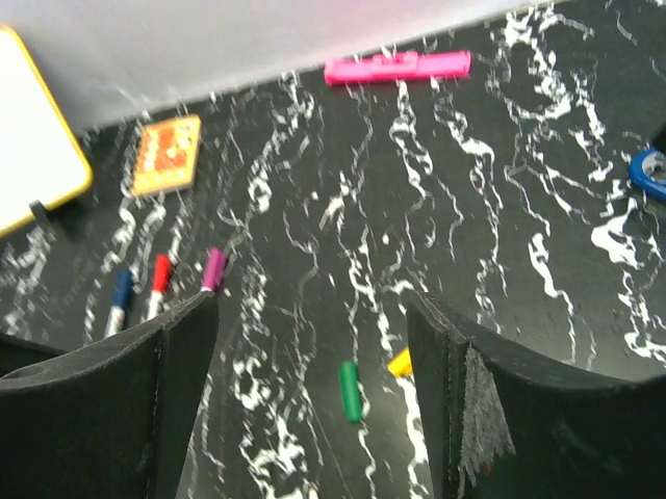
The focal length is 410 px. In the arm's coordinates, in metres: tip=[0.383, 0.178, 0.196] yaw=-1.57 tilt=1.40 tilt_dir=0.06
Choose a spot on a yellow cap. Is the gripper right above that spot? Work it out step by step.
Yellow cap: pixel (401, 364)
Where the gripper would land: (397, 391)
Offset right in the image: about 0.006 m
Offset up in the image: about 0.016 m
Image right, in the arm's axes = (cos(yaw), sin(yaw)) = (cos(-1.57), sin(-1.57)) = (0.001, -1.000)
Image up, in the arm's axes = (-sin(yaw), cos(yaw)) = (1.000, 0.001)
Move = offset right * image right + offset up * image up = 0.006 * (0.001, -1.000) + 0.016 * (1.000, 0.001) = (0.016, -0.006) m
Goal = tip + move = (0.383, 0.178) + (0.016, -0.006) = (0.399, 0.172) m
Length of the move = sqrt(0.016^2 + (-0.006)^2) = 0.017 m
Lined up (within 0.02 m)? 0.017 < 0.02, so yes
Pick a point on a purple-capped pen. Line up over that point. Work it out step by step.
Purple-capped pen: pixel (213, 272)
Where the gripper would land: (397, 391)
Offset right in the image: about -0.162 m
Offset up in the image: about 0.116 m
Image right, in the arm's axes = (cos(yaw), sin(yaw)) = (cos(-1.57), sin(-1.57)) = (0.001, -1.000)
Image up, in the arm's axes = (-sin(yaw), cos(yaw)) = (1.000, 0.001)
Move = offset right * image right + offset up * image up = -0.162 * (0.001, -1.000) + 0.116 * (1.000, 0.001) = (0.116, 0.162) m
Goal = tip + move = (0.383, 0.178) + (0.116, 0.162) = (0.499, 0.340) m
Length of the move = sqrt(0.116^2 + 0.162^2) = 0.199 m
Lined up before the move (within 0.02 m)? 0.199 >= 0.02, so no
